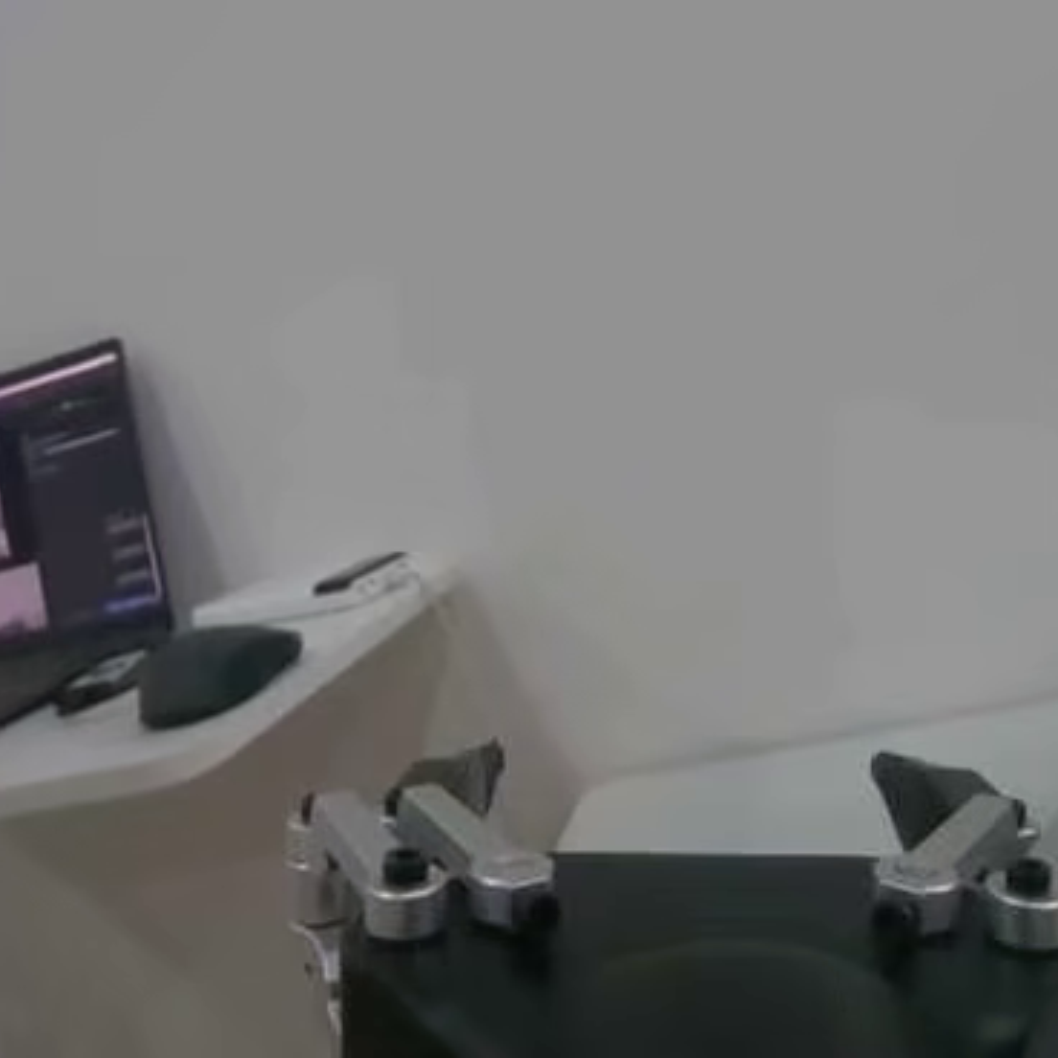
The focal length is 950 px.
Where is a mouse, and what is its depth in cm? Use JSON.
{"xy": [211, 665], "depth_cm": 51.5}
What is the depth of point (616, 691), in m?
0.767
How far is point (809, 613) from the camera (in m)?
0.724
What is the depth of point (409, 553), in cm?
77.1
